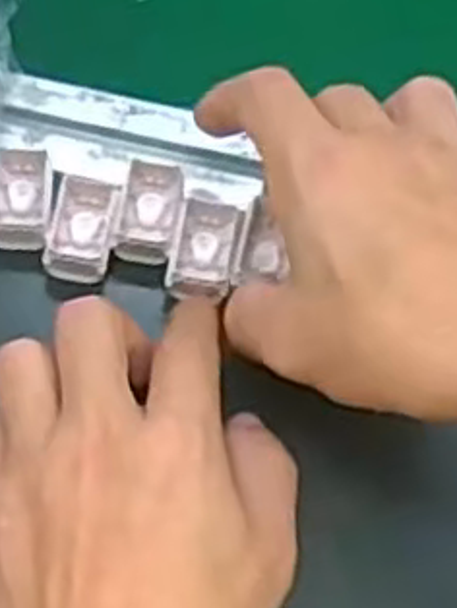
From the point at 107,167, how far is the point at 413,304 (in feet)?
0.531

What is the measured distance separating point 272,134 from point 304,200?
1.15 inches

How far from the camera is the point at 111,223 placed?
42.2 centimetres

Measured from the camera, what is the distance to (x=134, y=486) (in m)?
0.331

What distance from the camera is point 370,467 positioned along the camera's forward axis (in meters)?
0.391

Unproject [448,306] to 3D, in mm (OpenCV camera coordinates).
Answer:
(57, 1, 321)

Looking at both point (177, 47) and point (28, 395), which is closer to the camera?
point (28, 395)

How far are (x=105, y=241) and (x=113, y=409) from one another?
3.35 inches

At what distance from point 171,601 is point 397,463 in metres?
0.108

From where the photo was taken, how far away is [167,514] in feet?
1.069

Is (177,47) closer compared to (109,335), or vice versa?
(109,335)

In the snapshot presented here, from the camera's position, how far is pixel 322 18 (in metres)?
1.186

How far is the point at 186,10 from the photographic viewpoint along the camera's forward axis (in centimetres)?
118.5

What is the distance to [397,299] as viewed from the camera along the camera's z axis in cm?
32.7

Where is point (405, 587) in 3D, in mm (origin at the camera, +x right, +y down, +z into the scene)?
(56, 89, 376)

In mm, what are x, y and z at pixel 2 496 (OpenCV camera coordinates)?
(-66, 57, 349)

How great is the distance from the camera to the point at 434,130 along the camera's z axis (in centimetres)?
38.3

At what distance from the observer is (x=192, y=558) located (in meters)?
0.323

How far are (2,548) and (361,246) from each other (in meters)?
0.133

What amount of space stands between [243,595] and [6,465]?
3.17 inches
